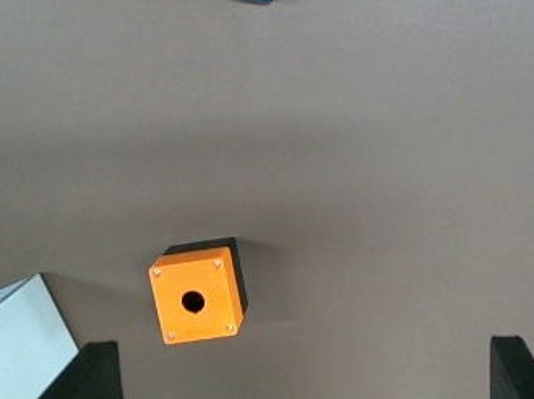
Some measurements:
> Can the hand, opened 46 mm, get around the orange box?
[1] No
[2] Yes
[1]
